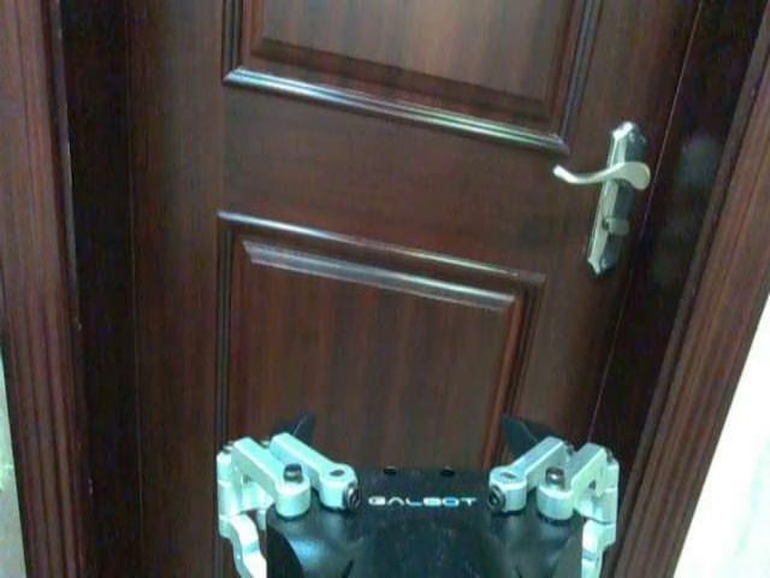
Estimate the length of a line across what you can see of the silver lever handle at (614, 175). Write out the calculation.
Physical size ≈ 11.4 cm
Endpoints: (556, 175), (650, 175)
Apparent size = 650 - 556 = 94 px
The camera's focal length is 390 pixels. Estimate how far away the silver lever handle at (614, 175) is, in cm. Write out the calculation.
Depth = focal length × physical size / apparent size = 390 × 11.4 / 94 = 47.3 cm
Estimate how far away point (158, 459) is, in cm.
61.2
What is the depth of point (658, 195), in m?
0.497
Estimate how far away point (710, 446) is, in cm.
45.3
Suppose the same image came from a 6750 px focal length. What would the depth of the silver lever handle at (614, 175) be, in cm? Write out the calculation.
Depth = focal length × physical size / apparent size = 6750 × 11.4 / 94 = 818.6 cm
